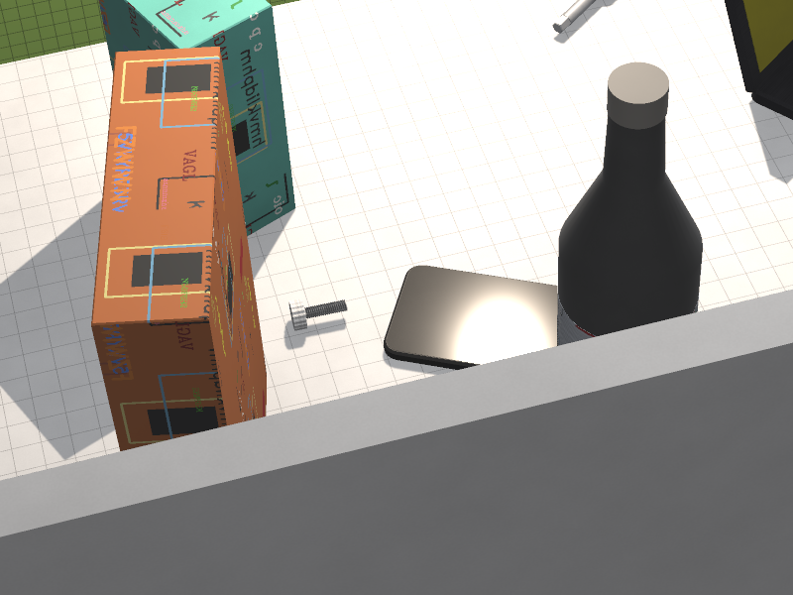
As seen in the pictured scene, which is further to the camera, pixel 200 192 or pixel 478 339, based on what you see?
pixel 478 339

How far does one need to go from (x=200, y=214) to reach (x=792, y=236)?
0.489 meters

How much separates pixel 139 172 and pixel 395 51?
486 millimetres

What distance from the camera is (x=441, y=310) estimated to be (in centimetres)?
135.3

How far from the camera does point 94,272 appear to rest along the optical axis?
1.400m

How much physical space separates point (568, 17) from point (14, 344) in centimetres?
45.7

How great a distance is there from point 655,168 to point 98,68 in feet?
1.874

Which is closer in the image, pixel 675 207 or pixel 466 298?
pixel 675 207

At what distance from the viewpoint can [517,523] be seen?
0.678m

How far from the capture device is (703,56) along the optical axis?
151.0cm

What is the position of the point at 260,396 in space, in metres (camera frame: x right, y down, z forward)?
(-0.080, 0.058, 1.276)

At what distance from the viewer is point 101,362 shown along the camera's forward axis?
3.372 feet

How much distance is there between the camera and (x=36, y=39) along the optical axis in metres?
1.822

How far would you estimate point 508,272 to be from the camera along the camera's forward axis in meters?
1.383

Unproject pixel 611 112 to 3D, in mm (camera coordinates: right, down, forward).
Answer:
(105, -91, 1062)

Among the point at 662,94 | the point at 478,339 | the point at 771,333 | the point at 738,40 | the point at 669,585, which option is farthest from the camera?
the point at 738,40

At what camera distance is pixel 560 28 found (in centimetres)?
152.0
